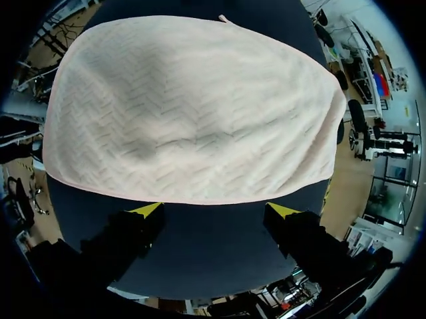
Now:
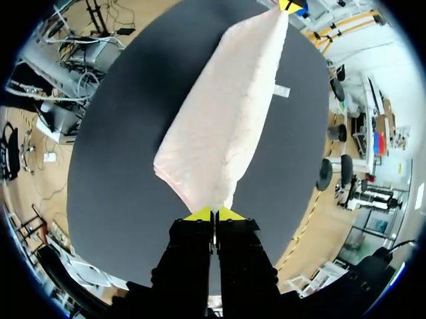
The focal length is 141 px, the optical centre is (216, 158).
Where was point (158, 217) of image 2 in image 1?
hidden
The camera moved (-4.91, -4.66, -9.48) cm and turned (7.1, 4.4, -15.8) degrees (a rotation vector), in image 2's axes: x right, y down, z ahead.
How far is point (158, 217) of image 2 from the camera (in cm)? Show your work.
Same point in image 1: hidden, so can't triangulate
Depth by eye ≈ 25.7 cm
